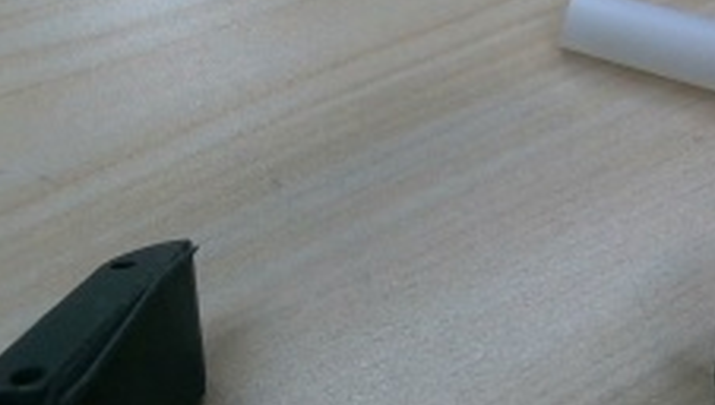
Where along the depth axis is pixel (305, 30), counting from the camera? Somewhere near 0.140m.
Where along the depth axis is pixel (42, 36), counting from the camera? Somewhere near 0.143m.
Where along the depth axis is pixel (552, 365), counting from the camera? Somewhere near 0.101m.
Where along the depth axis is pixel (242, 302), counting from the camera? Somewhere near 0.110m.
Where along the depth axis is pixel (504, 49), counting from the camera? Somewhere near 0.135m.
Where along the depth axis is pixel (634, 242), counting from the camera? Somewhere near 0.111m.
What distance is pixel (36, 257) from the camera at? Pixel (36, 257) sits about 0.116m away.
